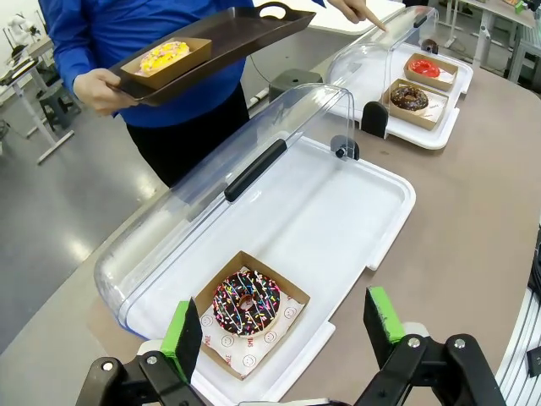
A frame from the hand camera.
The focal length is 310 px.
**Someone wants to drag the cardboard box near (434,82) to the sprinkled donut near (247,298). Do they drag it right or left in the picture?**
left

**Taking the sprinkled donut near (247,298) as the reference point, is the chocolate sprinkle donut near (408,97) to the right or to the left in the picture?**
right

**Seen from the camera, does the cardboard box near (434,82) appear closer or farther than the sprinkled donut near (247,298)?**
farther

**Would you say the sprinkled donut near (247,298) is narrower than 200mm? Answer yes or no.**
yes

